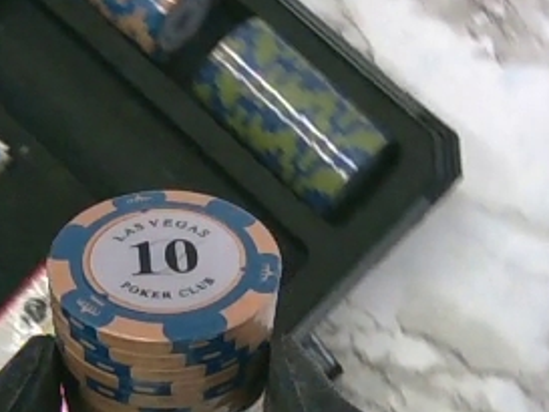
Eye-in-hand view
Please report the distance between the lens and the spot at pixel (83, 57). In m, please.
0.326
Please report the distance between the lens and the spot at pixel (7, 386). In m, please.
0.109
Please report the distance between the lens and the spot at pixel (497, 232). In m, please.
0.343
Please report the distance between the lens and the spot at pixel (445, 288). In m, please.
0.337
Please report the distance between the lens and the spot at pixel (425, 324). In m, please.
0.334
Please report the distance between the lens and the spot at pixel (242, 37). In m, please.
0.286
